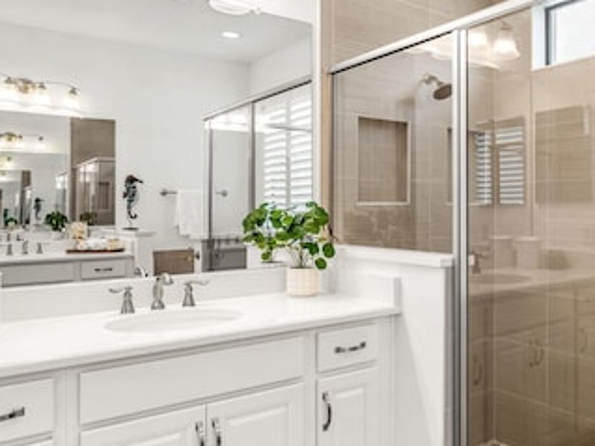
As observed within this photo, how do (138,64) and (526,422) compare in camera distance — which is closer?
(526,422)

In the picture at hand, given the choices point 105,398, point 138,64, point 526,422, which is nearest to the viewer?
point 105,398

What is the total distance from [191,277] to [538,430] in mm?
1427

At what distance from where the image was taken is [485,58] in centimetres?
183

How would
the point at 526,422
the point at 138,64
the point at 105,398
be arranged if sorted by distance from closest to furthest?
the point at 105,398, the point at 526,422, the point at 138,64

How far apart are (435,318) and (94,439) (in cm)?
108

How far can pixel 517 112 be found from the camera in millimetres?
1765

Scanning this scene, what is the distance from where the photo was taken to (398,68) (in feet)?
7.27

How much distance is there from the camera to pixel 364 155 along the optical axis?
7.89 feet

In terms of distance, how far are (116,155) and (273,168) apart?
0.59 metres

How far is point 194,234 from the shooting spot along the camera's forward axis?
7.71 feet

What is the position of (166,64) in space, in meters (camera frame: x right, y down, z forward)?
(-0.48, -0.61, 2.31)

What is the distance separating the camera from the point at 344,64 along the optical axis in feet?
8.10

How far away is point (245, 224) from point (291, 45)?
80cm

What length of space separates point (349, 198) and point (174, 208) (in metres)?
0.72

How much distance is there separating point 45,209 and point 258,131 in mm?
822

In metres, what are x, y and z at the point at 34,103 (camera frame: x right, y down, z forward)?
(-0.85, -0.40, 2.12)

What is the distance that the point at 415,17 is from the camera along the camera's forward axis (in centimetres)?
284

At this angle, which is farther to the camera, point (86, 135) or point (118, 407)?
point (86, 135)

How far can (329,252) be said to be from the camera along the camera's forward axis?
7.57ft

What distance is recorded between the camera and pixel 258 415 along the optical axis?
1826mm

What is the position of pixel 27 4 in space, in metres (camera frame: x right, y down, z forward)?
(-0.87, -0.72, 2.09)

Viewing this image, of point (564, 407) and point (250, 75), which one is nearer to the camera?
point (564, 407)
